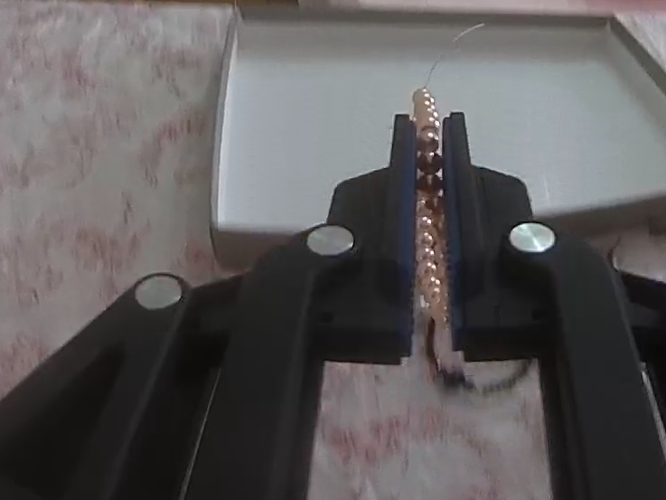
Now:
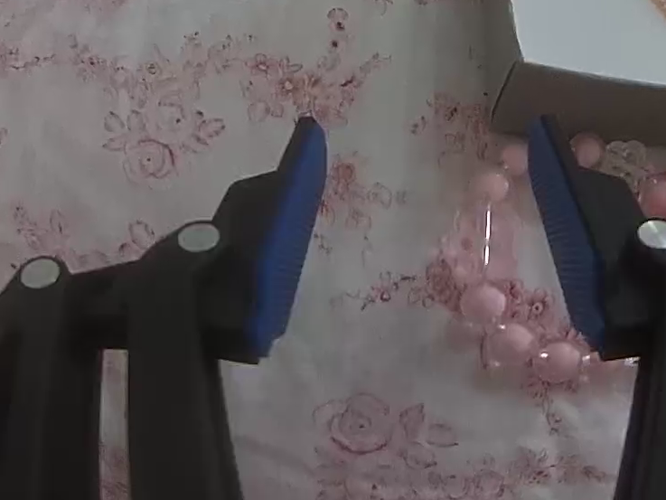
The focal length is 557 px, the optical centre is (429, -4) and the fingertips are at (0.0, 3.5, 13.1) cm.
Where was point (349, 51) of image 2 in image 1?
[133, 221]
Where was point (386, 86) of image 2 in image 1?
[155, 243]
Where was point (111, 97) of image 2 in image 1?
out of view
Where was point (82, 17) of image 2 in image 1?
out of view
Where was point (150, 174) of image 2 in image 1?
[24, 306]
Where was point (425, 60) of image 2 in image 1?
[181, 223]
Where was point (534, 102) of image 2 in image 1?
[243, 249]
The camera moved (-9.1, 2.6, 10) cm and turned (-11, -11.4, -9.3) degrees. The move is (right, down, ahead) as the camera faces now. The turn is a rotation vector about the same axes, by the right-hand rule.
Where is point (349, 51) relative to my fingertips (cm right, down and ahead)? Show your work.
Match in image 1: (133, 221)
Lens distortion: too large to triangulate
Estimated depth ≈ 19.9 cm
Right of the camera = (x - centre x) × depth / focal length = (349 - 429) × 19.9 / 557 = -2.9 cm
Down from the camera = (y - centre y) × depth / focal length = (51 - (-4)) × 19.9 / 557 = 2.0 cm
Offset = (right, down, depth) - fingertips = (-2.9, 2.0, 19.9) - (0.0, 3.5, 13.1) = (-2.9, -1.5, 6.8) cm
Between the fingers? no
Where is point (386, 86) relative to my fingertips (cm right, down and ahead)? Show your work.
Match in image 1: (155, 243)
Lens distortion: too large to triangulate
Estimated depth ≈ 19.0 cm
Right of the camera = (x - centre x) × depth / focal length = (386 - 429) × 19.0 / 557 = -1.5 cm
Down from the camera = (y - centre y) × depth / focal length = (86 - (-4)) × 19.0 / 557 = 3.1 cm
Offset = (right, down, depth) - fingertips = (-1.5, 3.1, 19.0) - (0.0, 3.5, 13.1) = (-1.5, -0.4, 5.9) cm
Between the fingers? no
